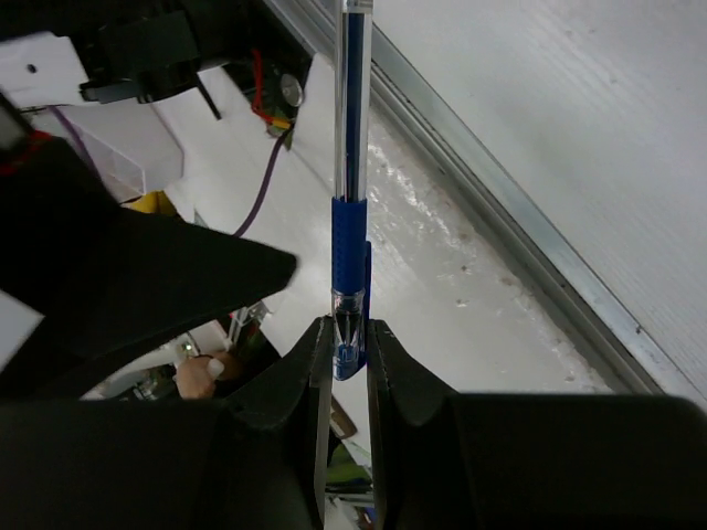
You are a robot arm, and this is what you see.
What's the camera's distance to the spot at [134, 241] (millimetres)? Just the number.

158

Depth of the spot at [292, 244] from the viewer (millimetres)? Just the number.

563

Which object lies further away from the lens, the spot at [348, 501] or the spot at [559, 35]?

spot at [348, 501]

If you measured from the camera, how much farther would the spot at [282, 138] be than the spot at [676, 195] (millimetres)? Just the number.

241

what is distance of the spot at [679, 198] to the camera
(in millimetres) Just the number.

206

